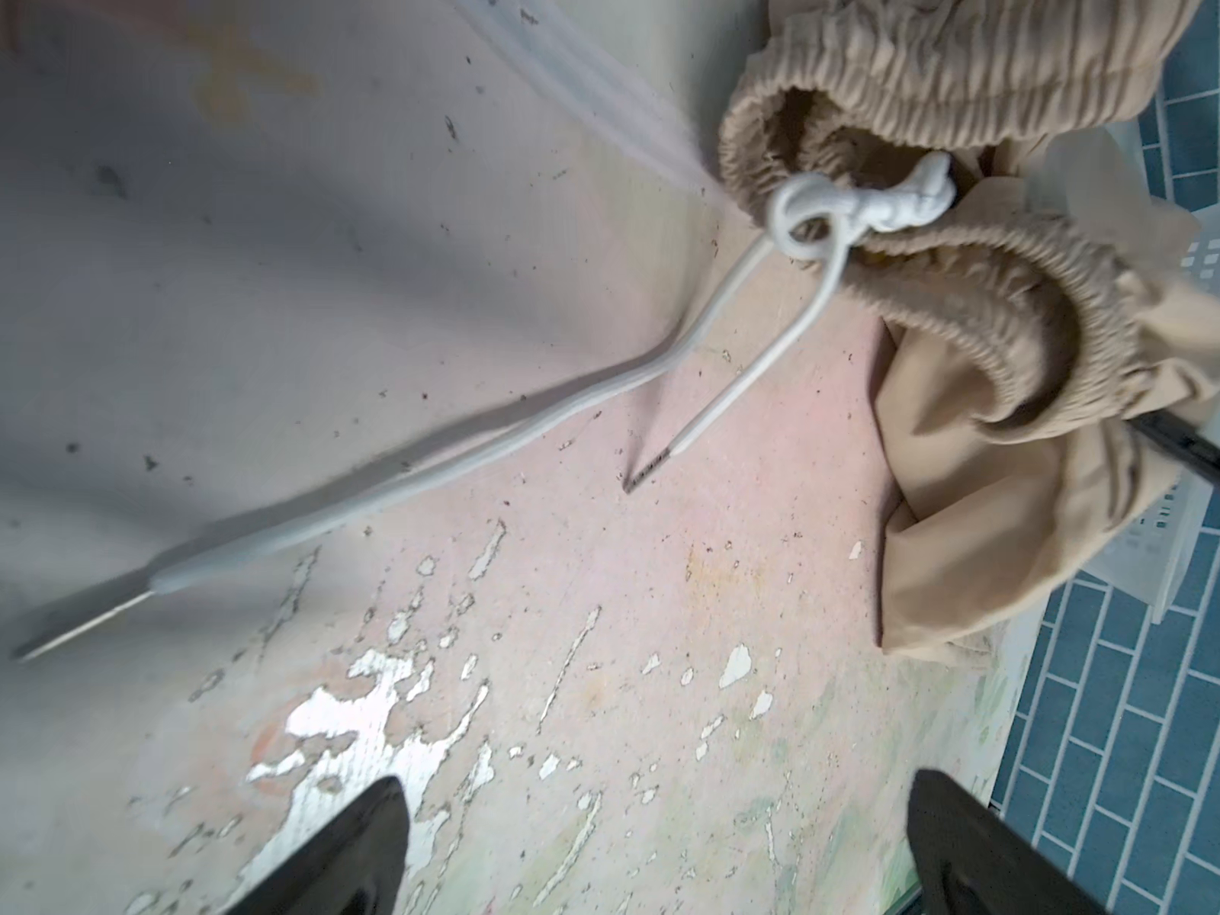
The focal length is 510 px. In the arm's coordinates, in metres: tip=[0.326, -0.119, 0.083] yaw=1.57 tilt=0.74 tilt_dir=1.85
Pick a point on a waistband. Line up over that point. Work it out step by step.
Waistband: pixel (997, 303)
Spot straight below the gripper: (477, 627)
Offset right in the picture ≈ 0.147 m
Offset up in the picture ≈ 0.086 m
Picture right, in the arm's axes = (cos(yaw), sin(yaw)) = (cos(1.57), sin(1.57)) = (0.001, 1.000)
Picture up, in the arm's axes = (-sin(yaw), cos(yaw)) = (-1.000, 0.001)
Move = offset right * picture right + offset up * picture up = 0.147 * (0.001, 1.000) + 0.086 * (-1.000, 0.001) = (-0.086, 0.147) m
Target = tip + move = (0.326, -0.119) + (-0.086, 0.147) = (0.240, 0.028) m
Distance to move = sqrt((-0.086)^2 + 0.147^2) = 0.170 m
Lined up before the move (within 0.02 m)? 0.170 >= 0.02, so no
